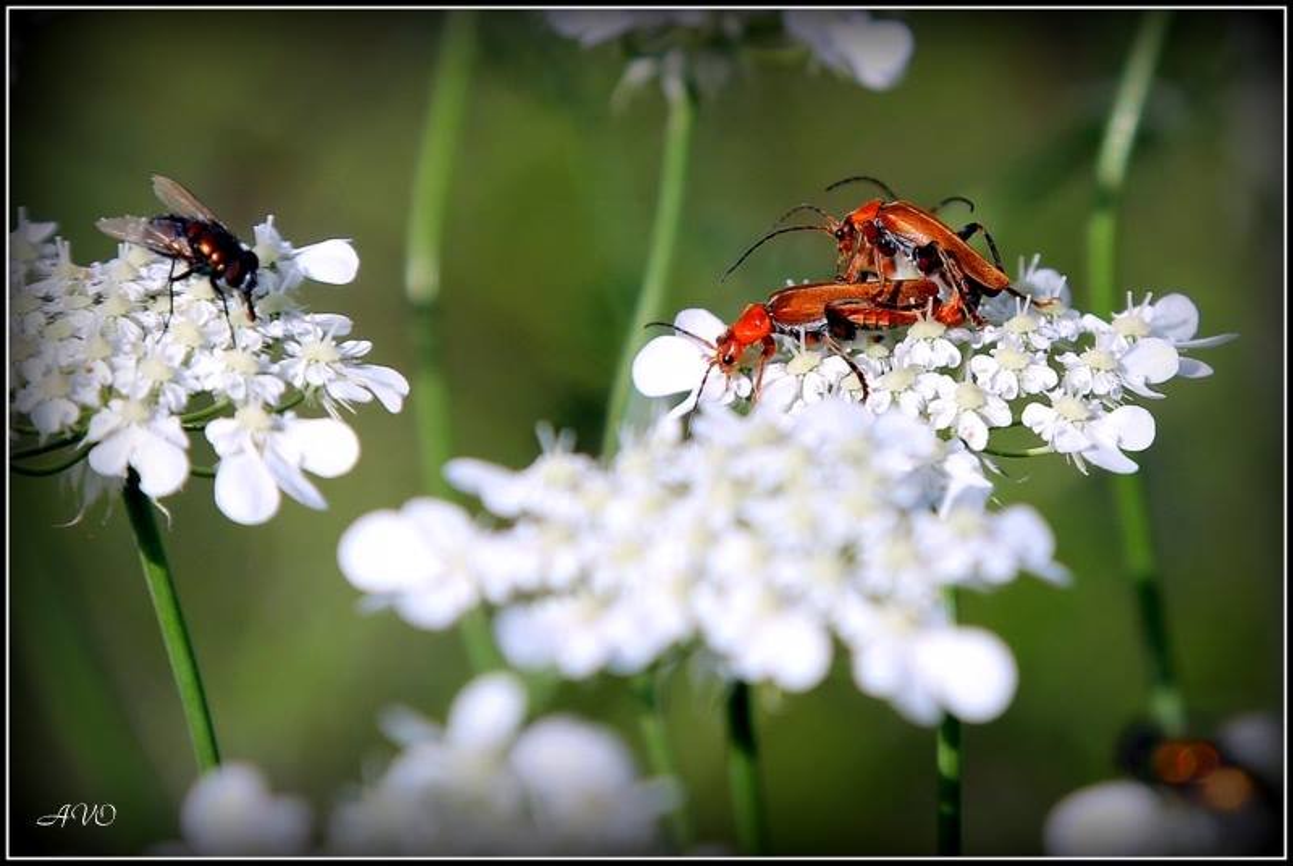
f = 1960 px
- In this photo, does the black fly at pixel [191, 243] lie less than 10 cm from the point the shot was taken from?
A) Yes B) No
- A) Yes
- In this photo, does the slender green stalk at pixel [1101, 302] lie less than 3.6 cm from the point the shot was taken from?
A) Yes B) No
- B) No
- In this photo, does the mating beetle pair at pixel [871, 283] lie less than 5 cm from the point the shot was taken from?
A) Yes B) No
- B) No
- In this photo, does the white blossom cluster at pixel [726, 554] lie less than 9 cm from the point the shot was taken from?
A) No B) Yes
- B) Yes
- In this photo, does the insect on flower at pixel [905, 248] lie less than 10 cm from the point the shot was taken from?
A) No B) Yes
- B) Yes
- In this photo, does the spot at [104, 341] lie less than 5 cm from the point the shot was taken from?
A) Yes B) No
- B) No
